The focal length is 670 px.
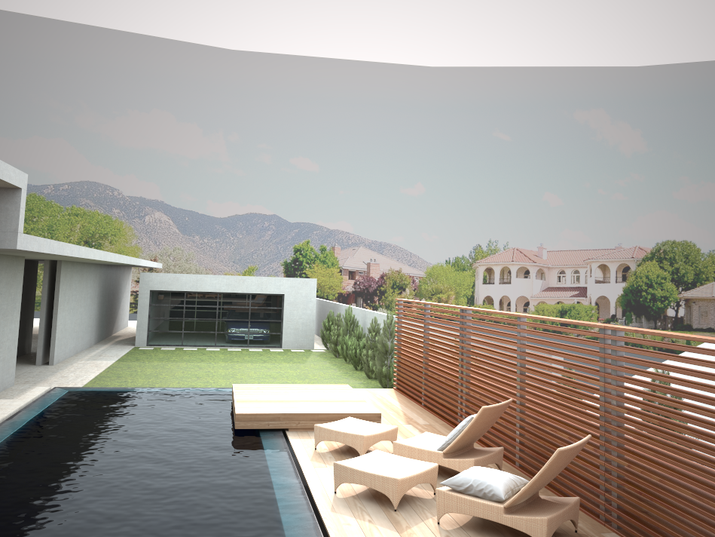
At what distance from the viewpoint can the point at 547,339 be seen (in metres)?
42.9

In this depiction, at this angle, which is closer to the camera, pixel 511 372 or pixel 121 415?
pixel 511 372

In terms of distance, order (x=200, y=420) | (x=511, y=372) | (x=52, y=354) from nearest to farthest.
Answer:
(x=511, y=372), (x=200, y=420), (x=52, y=354)

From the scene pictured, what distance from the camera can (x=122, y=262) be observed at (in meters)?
20.8

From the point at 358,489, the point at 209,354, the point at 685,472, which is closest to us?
the point at 685,472

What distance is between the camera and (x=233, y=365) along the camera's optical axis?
20788 millimetres

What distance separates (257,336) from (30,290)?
8.43 meters

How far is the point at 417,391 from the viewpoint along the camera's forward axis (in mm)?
11697

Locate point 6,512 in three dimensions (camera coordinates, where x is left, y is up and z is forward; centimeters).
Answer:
(299, -207, 584)

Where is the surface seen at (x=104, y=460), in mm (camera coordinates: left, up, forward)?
(2794, -2107, 7532)

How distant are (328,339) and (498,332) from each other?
17.5 meters

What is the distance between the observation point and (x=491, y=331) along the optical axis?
855 cm

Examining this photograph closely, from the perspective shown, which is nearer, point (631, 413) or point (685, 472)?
point (685, 472)

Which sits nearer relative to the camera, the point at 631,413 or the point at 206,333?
the point at 631,413

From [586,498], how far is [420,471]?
1561 mm

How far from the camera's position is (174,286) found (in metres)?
25.7

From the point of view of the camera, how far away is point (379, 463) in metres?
6.78

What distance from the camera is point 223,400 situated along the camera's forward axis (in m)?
11.4

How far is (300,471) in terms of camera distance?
1158 centimetres

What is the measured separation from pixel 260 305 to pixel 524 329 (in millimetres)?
19620

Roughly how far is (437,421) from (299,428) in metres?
2.24

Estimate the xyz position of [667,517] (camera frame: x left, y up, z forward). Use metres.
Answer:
(-2.34, -1.87, 5.22)

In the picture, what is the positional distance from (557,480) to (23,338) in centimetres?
1901
